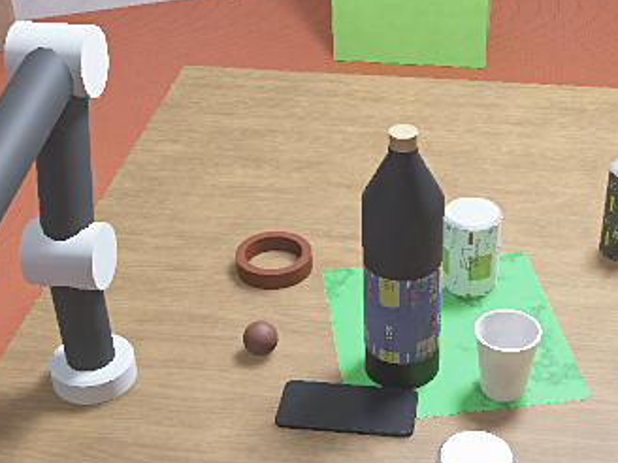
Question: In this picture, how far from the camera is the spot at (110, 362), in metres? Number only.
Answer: 1.26

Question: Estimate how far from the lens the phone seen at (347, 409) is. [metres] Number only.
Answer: 1.21

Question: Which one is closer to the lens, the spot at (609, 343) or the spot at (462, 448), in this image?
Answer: spot at (462, 448)

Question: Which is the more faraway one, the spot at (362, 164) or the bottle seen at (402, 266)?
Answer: spot at (362, 164)

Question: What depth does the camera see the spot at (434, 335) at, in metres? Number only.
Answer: 1.22

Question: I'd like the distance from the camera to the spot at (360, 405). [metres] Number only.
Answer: 1.22

